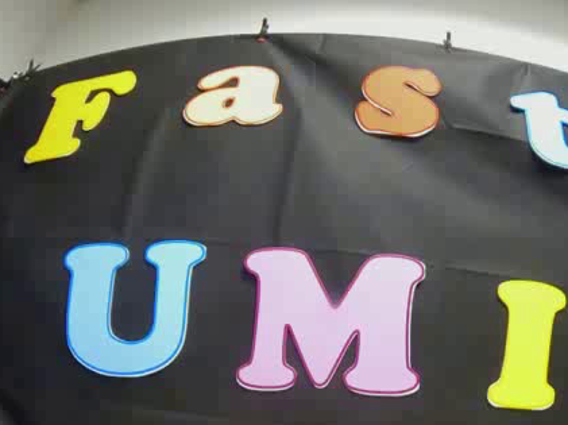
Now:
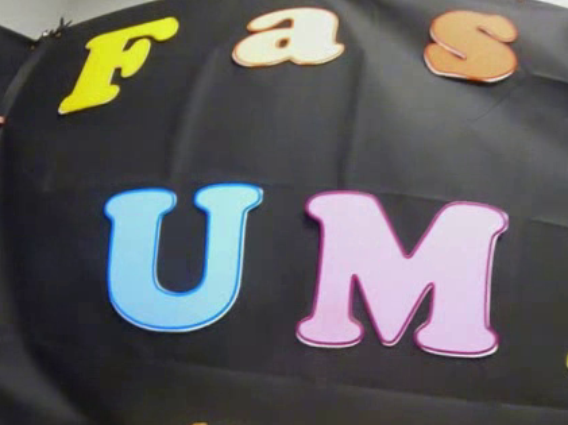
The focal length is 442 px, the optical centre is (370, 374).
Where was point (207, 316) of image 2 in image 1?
[155, 363]
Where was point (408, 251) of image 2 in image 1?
[335, 302]
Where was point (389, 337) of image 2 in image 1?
[320, 380]
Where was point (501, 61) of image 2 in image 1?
[424, 116]
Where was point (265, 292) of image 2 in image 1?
[207, 341]
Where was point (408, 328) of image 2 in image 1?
[336, 371]
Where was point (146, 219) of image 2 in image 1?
[102, 271]
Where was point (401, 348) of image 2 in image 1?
[331, 390]
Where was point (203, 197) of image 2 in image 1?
[153, 253]
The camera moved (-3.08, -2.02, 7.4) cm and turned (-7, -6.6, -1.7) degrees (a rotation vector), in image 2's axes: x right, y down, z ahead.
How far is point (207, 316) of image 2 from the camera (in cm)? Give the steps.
Same point in image 1: (155, 363)
Lens distortion: too large to triangulate
Depth ~ 69.8 cm
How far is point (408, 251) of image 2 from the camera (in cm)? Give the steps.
Same point in image 1: (335, 302)
Lens distortion: too large to triangulate
Depth ~ 68.3 cm
